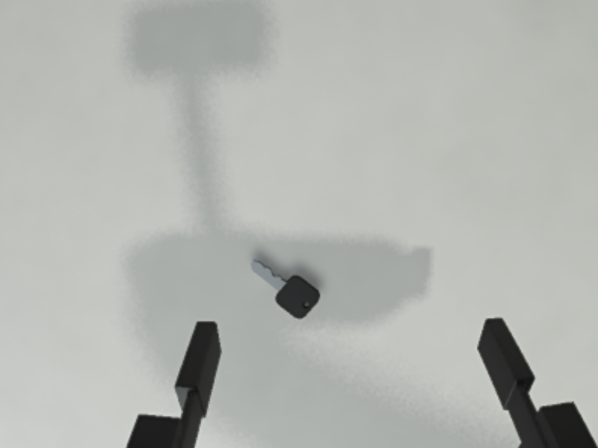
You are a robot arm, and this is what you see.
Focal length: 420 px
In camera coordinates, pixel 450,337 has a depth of 22.8 cm.
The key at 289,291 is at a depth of 23.3 cm.
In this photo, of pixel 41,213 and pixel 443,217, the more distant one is pixel 41,213.
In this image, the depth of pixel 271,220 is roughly 23.0 cm.
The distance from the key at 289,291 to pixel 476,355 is 11.9 cm.
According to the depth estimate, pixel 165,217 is 23.9 cm from the camera.
